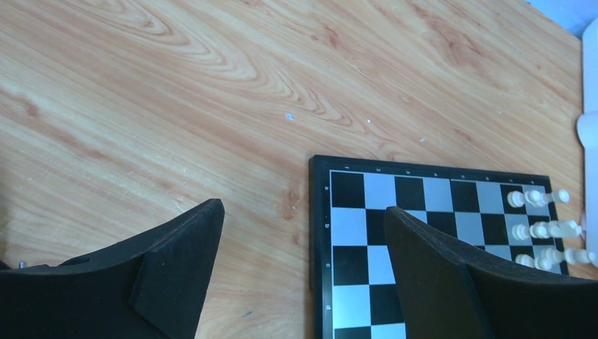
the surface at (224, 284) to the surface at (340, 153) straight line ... 15.2 centimetres.
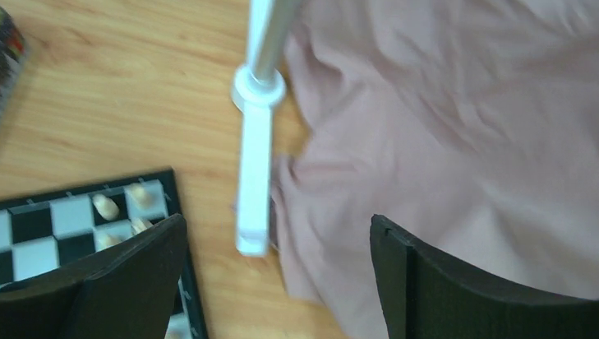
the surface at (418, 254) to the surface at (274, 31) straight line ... 26.2 centimetres.
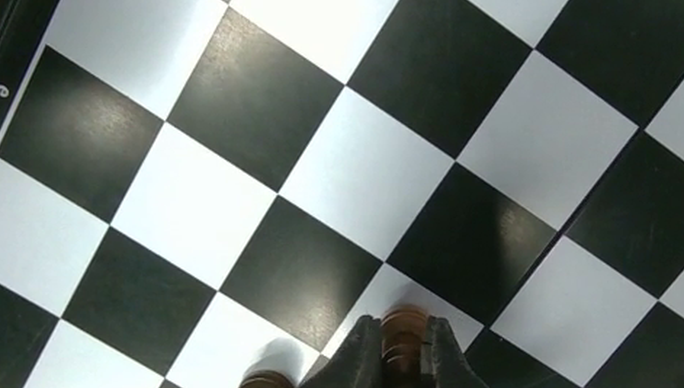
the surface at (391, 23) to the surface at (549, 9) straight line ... 3.6 centimetres.
